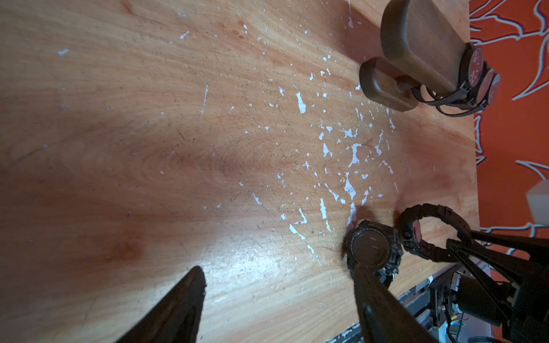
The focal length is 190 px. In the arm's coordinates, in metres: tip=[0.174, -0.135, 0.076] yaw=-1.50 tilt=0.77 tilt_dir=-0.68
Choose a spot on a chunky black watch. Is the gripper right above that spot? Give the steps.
Chunky black watch: pixel (372, 244)
Where the gripper would land: (232, 241)
Gap right in the image: about 0.139 m
Gap up in the image: about -0.019 m
Image right, in the arm's axes = (cos(yaw), sin(yaw)) = (cos(-1.50), sin(-1.50)) = (0.071, -0.997)
Image up, in the arm's axes = (-sin(yaw), cos(yaw)) = (0.997, 0.071)
Move = gap right * image right + gap up * image up = 0.139 * (0.071, -0.997) + (-0.019) * (0.997, 0.071) = (-0.009, -0.140) m
Target = tip + move = (0.174, -0.135) + (-0.009, -0.140) = (0.165, -0.275) m
Length of the move = sqrt((-0.009)^2 + (-0.140)^2) = 0.140 m
Lined up (within 0.02 m)? 0.140 >= 0.02, so no
